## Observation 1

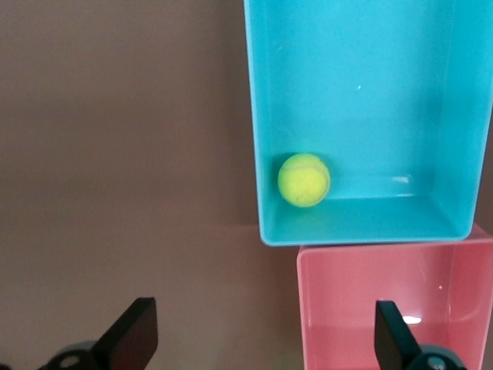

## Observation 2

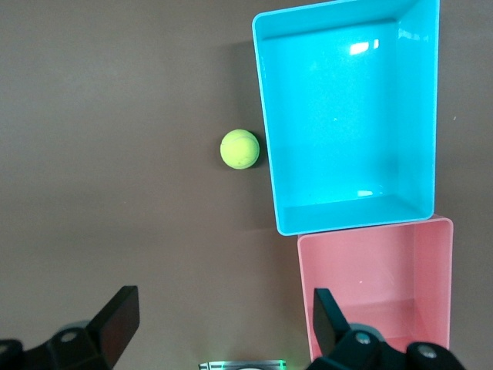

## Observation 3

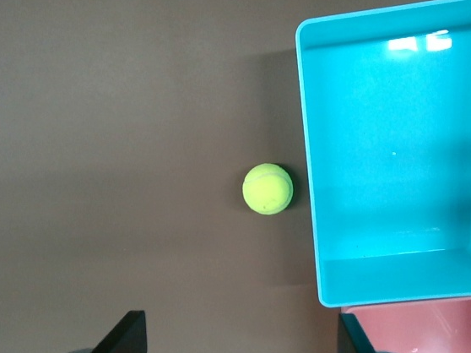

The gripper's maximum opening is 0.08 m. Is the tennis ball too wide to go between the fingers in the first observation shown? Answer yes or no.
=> No
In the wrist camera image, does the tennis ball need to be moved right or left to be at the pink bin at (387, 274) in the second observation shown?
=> Right
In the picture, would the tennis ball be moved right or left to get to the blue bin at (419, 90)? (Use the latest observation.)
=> Right
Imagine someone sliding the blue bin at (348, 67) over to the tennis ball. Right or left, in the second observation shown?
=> Left
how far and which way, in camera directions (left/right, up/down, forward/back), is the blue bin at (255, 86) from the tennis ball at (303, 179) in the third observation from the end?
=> Left: 0.048 m, then up: 0.090 m, then back: 0.089 m
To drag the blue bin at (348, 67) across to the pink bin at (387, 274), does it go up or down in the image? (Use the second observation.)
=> Down
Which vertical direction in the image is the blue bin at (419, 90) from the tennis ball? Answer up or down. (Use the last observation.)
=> Up
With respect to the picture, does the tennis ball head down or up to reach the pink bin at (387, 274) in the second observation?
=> Down
